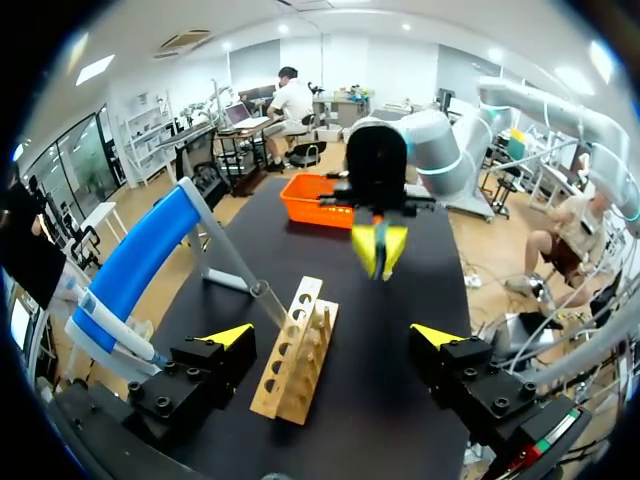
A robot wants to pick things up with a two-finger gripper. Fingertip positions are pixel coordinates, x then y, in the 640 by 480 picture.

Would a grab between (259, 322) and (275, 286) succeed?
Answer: Yes

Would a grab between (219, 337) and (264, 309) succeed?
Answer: No

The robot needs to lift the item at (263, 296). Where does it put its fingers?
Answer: [[262, 319], [275, 289]]

